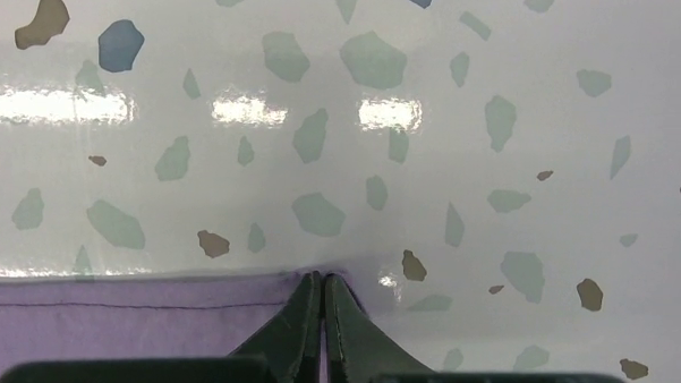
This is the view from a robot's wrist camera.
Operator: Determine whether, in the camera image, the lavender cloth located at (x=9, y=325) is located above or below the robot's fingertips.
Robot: Below.
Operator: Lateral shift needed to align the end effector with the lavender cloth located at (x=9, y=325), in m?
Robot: Left by 0.109 m.
